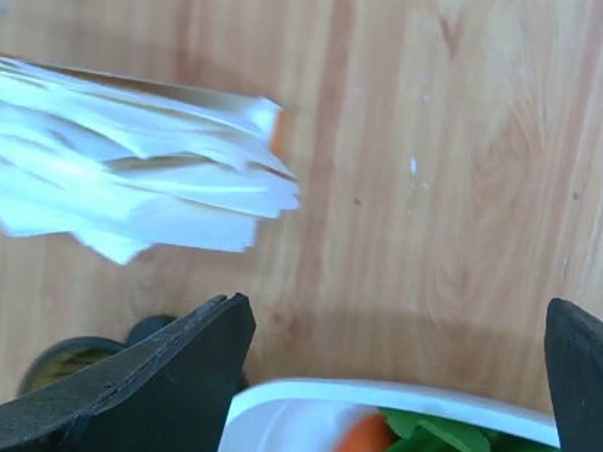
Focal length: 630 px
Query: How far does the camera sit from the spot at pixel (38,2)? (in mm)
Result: 436 mm
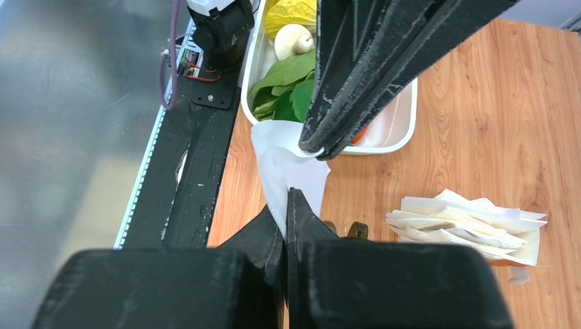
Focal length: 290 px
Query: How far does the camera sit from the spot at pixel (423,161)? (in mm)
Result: 526 mm
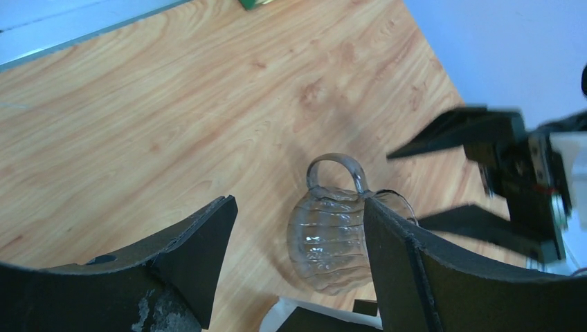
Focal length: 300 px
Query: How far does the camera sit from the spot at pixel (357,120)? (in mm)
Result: 409 mm
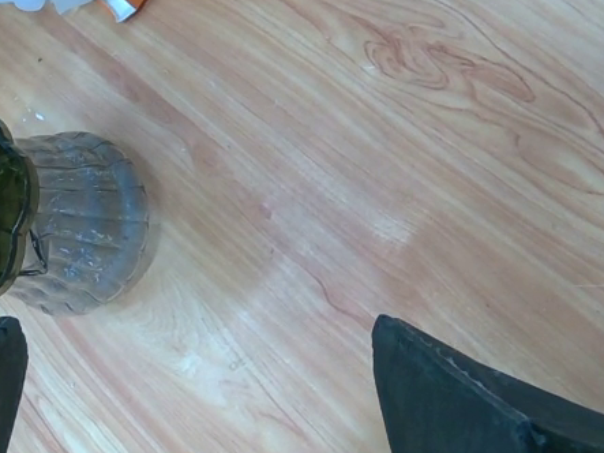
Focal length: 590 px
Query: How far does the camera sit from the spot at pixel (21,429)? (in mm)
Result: 92 mm
